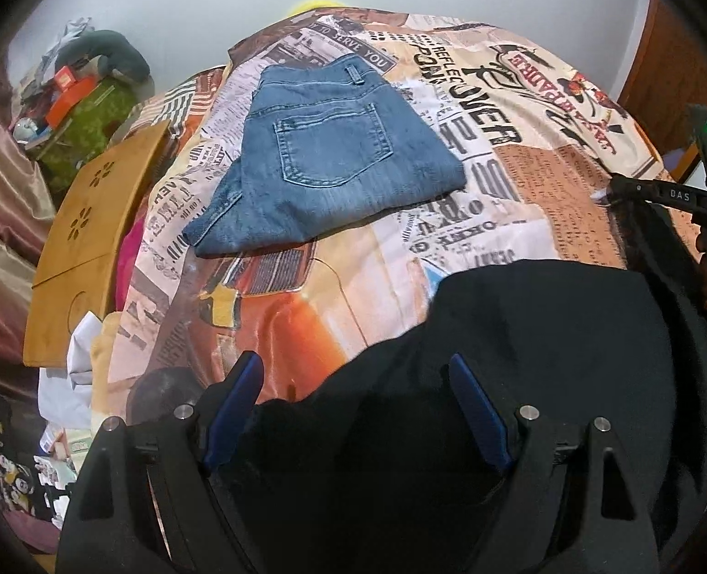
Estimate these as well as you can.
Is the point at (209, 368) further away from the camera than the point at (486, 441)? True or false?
True.
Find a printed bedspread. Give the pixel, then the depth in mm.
(539, 169), 209mm
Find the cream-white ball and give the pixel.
This image doesn't seem to have a cream-white ball in it.
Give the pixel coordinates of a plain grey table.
I can't see the plain grey table here.
